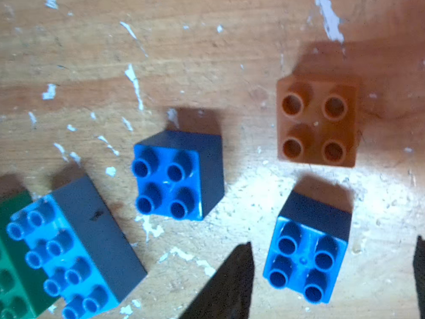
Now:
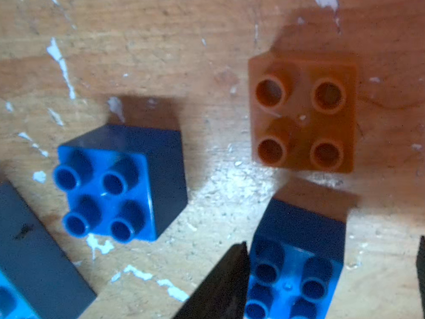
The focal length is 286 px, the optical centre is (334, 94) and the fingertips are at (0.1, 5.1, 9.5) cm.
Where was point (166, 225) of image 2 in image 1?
[207, 212]
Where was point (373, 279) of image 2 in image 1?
[374, 264]
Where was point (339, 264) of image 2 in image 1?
[345, 243]
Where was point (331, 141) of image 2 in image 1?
[337, 142]
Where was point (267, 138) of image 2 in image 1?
[289, 139]
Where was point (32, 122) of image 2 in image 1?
[109, 127]
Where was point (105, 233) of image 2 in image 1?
[165, 212]
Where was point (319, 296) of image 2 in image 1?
[328, 266]
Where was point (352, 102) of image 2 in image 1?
[353, 113]
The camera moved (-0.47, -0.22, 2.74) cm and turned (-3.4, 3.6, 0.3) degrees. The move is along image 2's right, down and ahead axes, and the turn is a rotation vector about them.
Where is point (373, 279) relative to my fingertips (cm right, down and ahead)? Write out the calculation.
Same point in image 1: (374, 264)
Lens distortion: small
Corrected for the turn = (374, 264) rotated by (3.4, -3.6, -0.3) degrees = (356, 241)
Disparity in y = 241 - 279 = -38 px
Pixels from centre = 241 - 94 = 147 px
Depth = (focal length · move down - pixels from centre · move ahead) / disparity = (286 · (-0.22) - 147 · 2.74) / (-38) = (-62.92 - 402.78) / (-38) = -465.7 / (-38) = 12.3 cm
Right of the camera ≈ 1.7 cm
Down from the camera ≈ 7.4 cm
Offset = (right, down, depth) - fingertips = (1.7, 7.4, 12.3) - (0.1, 5.1, 9.5) = (1.6, 2.3, 2.8) cm
Would the fingertips close on that exact spot? no
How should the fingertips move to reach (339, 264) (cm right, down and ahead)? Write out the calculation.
Same point in image 1: (345, 243)
Lens distortion: small
Corrected for the turn = (345, 243) rotated by (3.4, -3.6, -0.3) degrees = (328, 222)
Disparity in y = 222 - 264 = -42 px
Pixels from centre = 222 - 94 = 128 px
Depth = (focal length · move down - pixels from centre · move ahead) / disparity = (286 · (-0.22) - 128 · 2.74) / (-42) = (-62.92 - 350.72) / (-42) = -413.64 / (-42) = 9.8 cm
Right of the camera ≈ 0.2 cm
Down from the camera ≈ 5.4 cm
Offset = (right, down, depth) - fingertips = (0.2, 5.4, 9.8) - (0.1, 5.1, 9.5) = (0.1, 0.3, 0.3) cm
Would the fingertips close on that exact spot? yes
